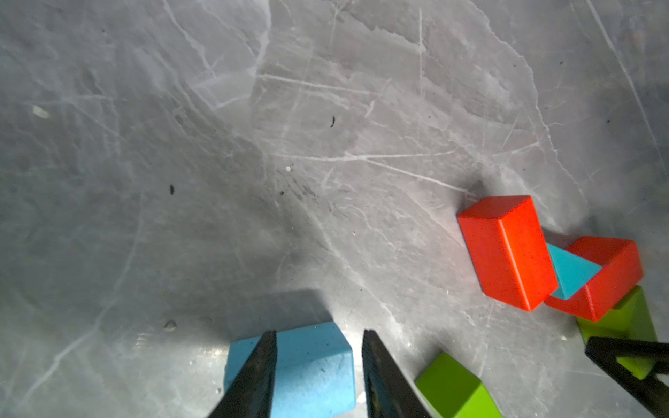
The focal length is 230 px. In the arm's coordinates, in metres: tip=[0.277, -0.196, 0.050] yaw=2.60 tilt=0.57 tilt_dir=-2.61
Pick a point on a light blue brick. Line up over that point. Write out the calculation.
Light blue brick: at (314, 384)
Spot straight below the gripper: (307, 306)
Offset right in the image ≈ -0.005 m (measured parallel to the ground, though from here the point appears right of the landing spot)
Offset up in the image ≈ -0.019 m
Image right, in the arm's axes = (cos(yaw), sin(yaw)) = (cos(2.60), sin(2.60)) = (-0.857, 0.516)
Image up, in the arm's axes = (-sin(yaw), cos(yaw)) = (-0.516, -0.857)
Move = offset right · image right + offset up · image up = -0.005 · (-0.857, 0.516) + (-0.019) · (-0.516, -0.857) = (0.014, 0.014) m
Target = tip + move = (0.277, -0.196) + (0.014, 0.014) = (0.291, -0.182) m
Length of the move = √(0.014² + 0.014²) = 0.01980 m
Lined up to begin with (within 0.02 m)? 0.01980 < 0.02, so yes
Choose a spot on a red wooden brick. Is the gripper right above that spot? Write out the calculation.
Red wooden brick: at (500, 227)
Spot straight below the gripper: (307, 306)
Offset right in the image ≈ 0.105 m
Offset up in the image ≈ 0.041 m
Image right, in the arm's axes = (cos(yaw), sin(yaw)) = (cos(2.60), sin(2.60)) = (-0.857, 0.516)
Image up, in the arm's axes = (-sin(yaw), cos(yaw)) = (-0.516, -0.857)
Move = offset right · image right + offset up · image up = 0.105 · (-0.857, 0.516) + 0.041 · (-0.516, -0.857) = (-0.111, 0.019) m
Target = tip + move = (0.277, -0.196) + (-0.111, 0.019) = (0.166, -0.177) m
Length of the move = √((-0.111)² + 0.019²) = 0.113 m
Lined up (within 0.02 m)? 0.113 ≥ 0.02, so no
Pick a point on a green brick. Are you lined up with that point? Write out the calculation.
Green brick: at (451, 388)
Spot straight below the gripper: (307, 306)
Offset right in the image ≈ 0.082 m
Offset up in the image ≈ -0.047 m
Image right, in the arm's axes = (cos(yaw), sin(yaw)) = (cos(2.60), sin(2.60)) = (-0.857, 0.516)
Image up, in the arm's axes = (-sin(yaw), cos(yaw)) = (-0.516, -0.857)
Move = offset right · image right + offset up · image up = 0.082 · (-0.857, 0.516) + (-0.047) · (-0.516, -0.857) = (-0.046, 0.083) m
Target = tip + move = (0.277, -0.196) + (-0.046, 0.083) = (0.231, -0.113) m
Length of the move = √((-0.046)² + 0.083²) = 0.095 m
Lined up (within 0.02 m)? 0.095 ≥ 0.02, so no
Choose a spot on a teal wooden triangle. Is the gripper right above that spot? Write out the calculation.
Teal wooden triangle: at (575, 270)
Spot straight below the gripper: (307, 306)
Offset right in the image ≈ 0.168 m
Offset up in the image ≈ 0.014 m
Image right, in the arm's axes = (cos(yaw), sin(yaw)) = (cos(2.60), sin(2.60)) = (-0.857, 0.516)
Image up, in the arm's axes = (-sin(yaw), cos(yaw)) = (-0.516, -0.857)
Move = offset right · image right + offset up · image up = 0.168 · (-0.857, 0.516) + 0.014 · (-0.516, -0.857) = (-0.151, 0.075) m
Target = tip + move = (0.277, -0.196) + (-0.151, 0.075) = (0.126, -0.121) m
Length of the move = √((-0.151)² + 0.075²) = 0.169 m
Lined up (within 0.02 m)? 0.169 ≥ 0.02, so no
